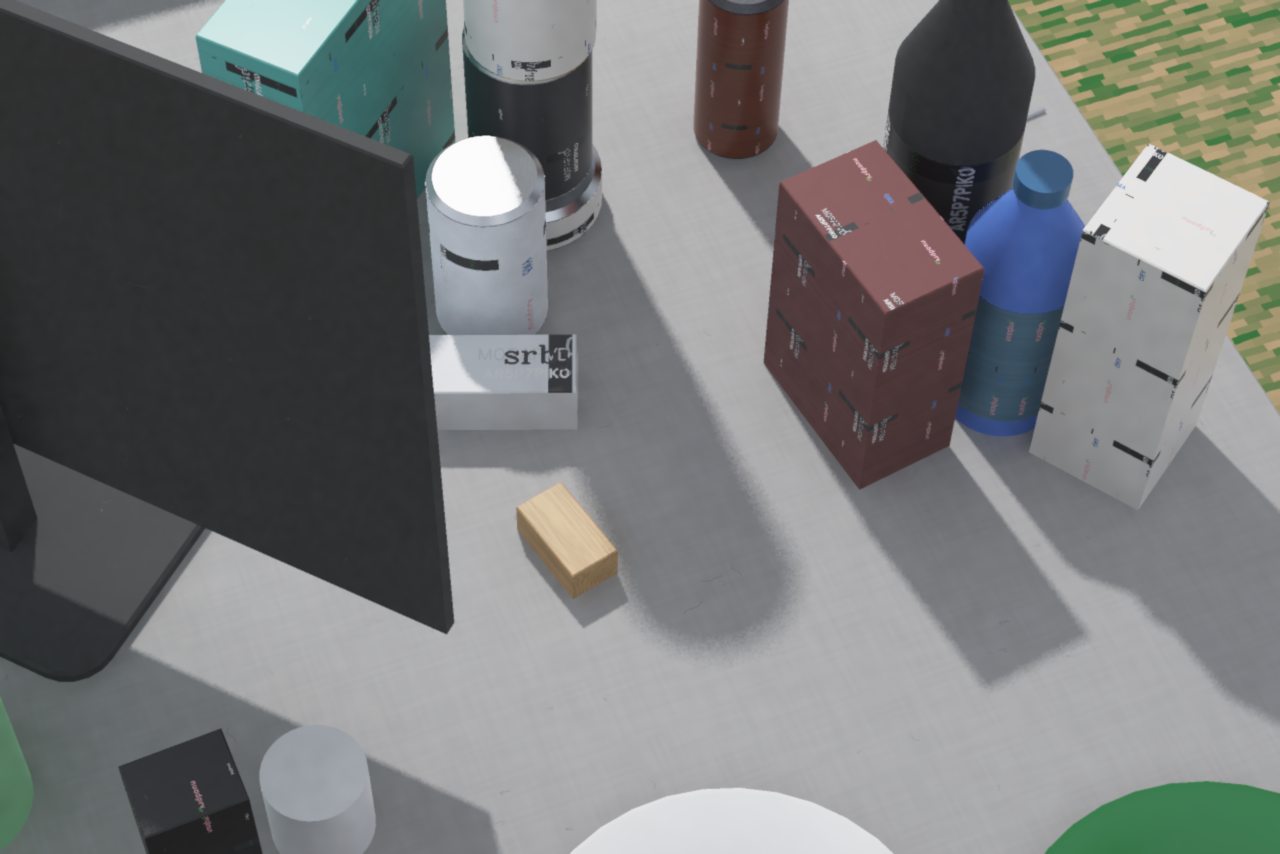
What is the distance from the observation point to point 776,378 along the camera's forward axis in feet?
4.838

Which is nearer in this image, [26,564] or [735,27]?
[26,564]

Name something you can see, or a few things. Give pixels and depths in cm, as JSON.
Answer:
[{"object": "block", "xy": [567, 540], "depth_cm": 138.2}, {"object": "cylinder", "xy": [318, 792], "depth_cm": 125.5}]

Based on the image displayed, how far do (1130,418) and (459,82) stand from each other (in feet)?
1.630

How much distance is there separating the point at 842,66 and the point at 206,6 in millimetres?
414

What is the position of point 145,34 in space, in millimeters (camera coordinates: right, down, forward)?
(-318, -252, 1631)

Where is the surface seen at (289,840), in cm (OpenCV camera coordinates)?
(-17.6, 20.7, 127.0)

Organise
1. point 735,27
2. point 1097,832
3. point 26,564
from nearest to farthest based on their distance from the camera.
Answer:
point 1097,832, point 26,564, point 735,27

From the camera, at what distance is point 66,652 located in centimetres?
135.3

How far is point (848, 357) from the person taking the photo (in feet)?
4.486

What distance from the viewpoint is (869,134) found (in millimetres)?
1589

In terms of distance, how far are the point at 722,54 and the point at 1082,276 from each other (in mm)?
296

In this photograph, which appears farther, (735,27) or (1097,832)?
(735,27)

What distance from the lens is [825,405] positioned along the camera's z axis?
4.675 ft

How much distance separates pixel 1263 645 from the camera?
1.377m

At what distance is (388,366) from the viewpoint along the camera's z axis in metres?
1.111

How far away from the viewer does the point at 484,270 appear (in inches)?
55.89

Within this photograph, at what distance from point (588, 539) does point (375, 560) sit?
16.2 cm
